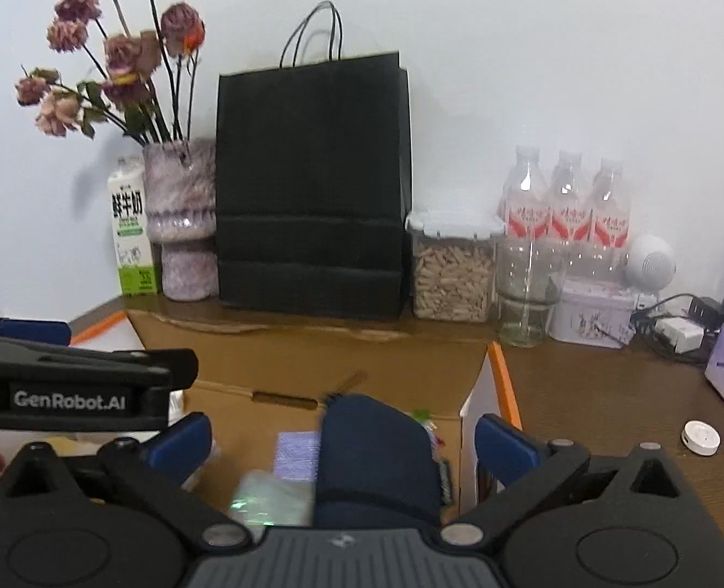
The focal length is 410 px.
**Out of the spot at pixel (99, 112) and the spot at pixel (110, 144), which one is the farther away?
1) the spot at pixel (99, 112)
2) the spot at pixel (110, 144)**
2

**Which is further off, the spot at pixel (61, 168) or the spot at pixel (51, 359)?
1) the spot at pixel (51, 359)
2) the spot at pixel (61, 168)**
2

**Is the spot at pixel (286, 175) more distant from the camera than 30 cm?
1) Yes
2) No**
1

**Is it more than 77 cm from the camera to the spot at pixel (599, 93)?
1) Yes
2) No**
2

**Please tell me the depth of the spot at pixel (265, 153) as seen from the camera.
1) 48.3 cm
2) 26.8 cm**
1

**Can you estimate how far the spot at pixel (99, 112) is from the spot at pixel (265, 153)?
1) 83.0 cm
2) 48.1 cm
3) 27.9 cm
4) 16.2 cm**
3

